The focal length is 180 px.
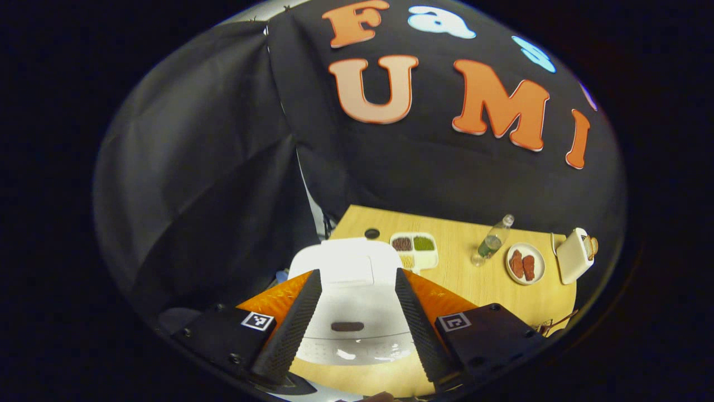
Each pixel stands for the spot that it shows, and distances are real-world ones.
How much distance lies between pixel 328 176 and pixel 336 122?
1.123 ft

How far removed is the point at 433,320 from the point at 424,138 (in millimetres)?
621

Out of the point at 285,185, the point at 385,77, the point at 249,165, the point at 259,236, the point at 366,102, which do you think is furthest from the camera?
the point at 285,185

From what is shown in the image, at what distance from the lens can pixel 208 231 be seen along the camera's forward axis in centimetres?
46.5

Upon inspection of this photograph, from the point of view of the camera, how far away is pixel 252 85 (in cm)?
50.5

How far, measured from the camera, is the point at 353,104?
59.0cm

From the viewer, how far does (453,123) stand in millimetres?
467

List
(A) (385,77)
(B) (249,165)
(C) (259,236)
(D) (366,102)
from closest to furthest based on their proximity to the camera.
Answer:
(A) (385,77)
(D) (366,102)
(B) (249,165)
(C) (259,236)

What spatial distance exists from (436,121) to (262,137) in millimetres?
699

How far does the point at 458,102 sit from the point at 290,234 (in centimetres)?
114.4

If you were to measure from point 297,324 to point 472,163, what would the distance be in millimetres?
672

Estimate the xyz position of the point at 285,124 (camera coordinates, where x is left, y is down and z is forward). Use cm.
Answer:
(36.4, -45.7, 77.2)

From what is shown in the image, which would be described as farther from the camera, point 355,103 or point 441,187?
point 441,187

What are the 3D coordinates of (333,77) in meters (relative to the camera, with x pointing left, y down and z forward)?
(0.096, -0.570, 0.534)

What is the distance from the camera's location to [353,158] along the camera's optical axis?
772 mm

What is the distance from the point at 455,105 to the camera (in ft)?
1.387

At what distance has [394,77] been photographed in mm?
448

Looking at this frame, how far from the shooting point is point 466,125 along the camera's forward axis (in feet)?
1.476

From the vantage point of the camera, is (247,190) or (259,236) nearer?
(247,190)

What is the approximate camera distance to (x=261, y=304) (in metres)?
0.080

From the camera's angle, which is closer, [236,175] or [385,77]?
[385,77]

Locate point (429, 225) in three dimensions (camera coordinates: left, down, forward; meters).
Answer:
(-0.280, 0.094, 0.651)

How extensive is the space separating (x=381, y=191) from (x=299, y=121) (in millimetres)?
558
